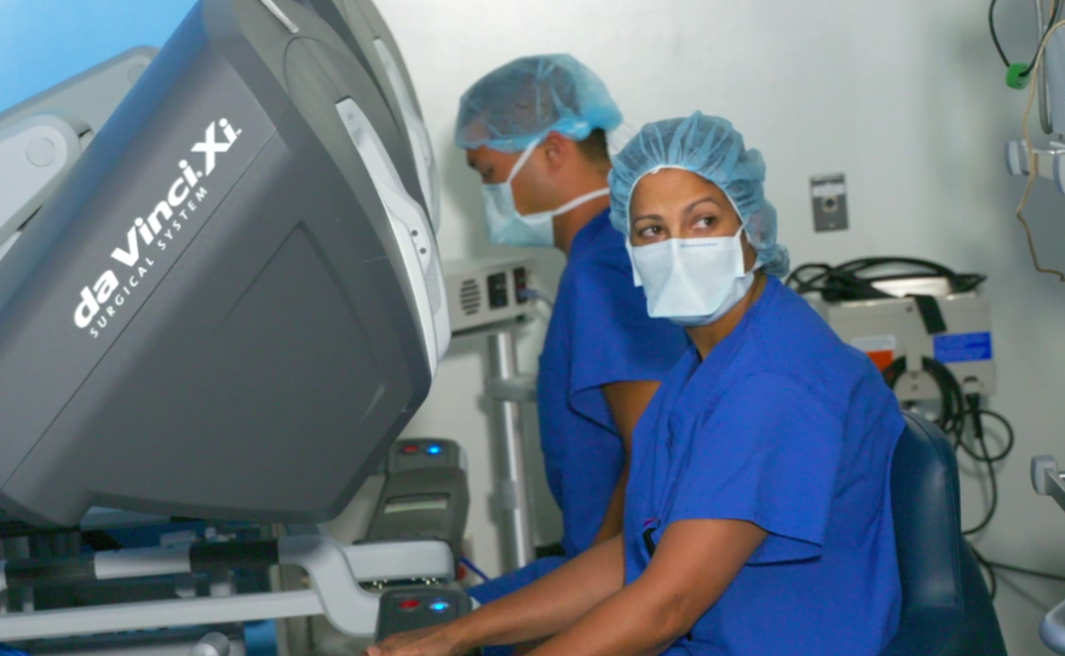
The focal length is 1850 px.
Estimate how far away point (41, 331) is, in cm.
181.5
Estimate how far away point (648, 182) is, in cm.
236.6
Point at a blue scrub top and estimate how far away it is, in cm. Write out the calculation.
Pixel: (593, 362)
Endpoints: (571, 556), (608, 209)
Size in pixels = √((608 - 571)² + (556 - 209)²) = 349 px
Actual size ≈ 50.9 cm
Distance from the camera = focal length × actual size / size in pixels = 1850 × 50.9 / 349 = 269.8 cm
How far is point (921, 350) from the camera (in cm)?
334.5
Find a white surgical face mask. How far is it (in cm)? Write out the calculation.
Pixel: (521, 223)
Endpoints: (484, 214), (609, 193)
Size in pixels = √((609 - 484)² + (214 - 193)²) = 127 px
Actual size ≈ 20.3 cm
Distance from the camera = focal length × actual size / size in pixels = 1850 × 20.3 / 127 = 295.7 cm
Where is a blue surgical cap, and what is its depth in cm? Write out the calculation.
Pixel: (708, 164)
Endpoints: (632, 139), (776, 214)
Size in pixels = √((776 - 632)² + (214 - 139)²) = 162 px
Actual size ≈ 20.7 cm
Distance from the camera = focal length × actual size / size in pixels = 1850 × 20.7 / 162 = 236.4 cm
